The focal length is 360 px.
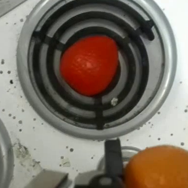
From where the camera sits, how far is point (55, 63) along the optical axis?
1.052 feet

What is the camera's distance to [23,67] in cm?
32.3

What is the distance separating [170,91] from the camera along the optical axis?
323 millimetres

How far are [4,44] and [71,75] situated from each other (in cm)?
7.3

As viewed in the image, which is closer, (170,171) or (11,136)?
(170,171)

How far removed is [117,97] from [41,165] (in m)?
0.10

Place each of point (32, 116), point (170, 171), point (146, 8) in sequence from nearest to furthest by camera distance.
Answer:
point (170, 171)
point (146, 8)
point (32, 116)

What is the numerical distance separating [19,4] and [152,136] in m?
0.17

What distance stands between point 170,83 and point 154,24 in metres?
0.05

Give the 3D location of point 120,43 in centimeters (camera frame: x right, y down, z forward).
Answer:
(2.2, -4.2, 30.7)

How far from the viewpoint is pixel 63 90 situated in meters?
0.33

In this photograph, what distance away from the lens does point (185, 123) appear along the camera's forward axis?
1.074ft

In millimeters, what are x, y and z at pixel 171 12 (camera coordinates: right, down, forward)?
(66, -69, 311)

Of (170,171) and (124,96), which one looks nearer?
(170,171)

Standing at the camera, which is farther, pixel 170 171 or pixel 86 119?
pixel 86 119

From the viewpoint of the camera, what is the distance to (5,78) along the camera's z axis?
33.4 centimetres

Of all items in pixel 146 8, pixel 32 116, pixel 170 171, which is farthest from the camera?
pixel 32 116

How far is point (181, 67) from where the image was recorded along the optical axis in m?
0.32

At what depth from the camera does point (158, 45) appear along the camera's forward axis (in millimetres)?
308

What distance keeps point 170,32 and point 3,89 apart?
158 millimetres

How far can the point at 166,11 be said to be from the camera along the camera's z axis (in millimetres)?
311

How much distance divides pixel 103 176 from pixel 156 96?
0.20 metres

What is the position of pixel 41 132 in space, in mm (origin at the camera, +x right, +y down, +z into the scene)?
(-51, 37, 345)
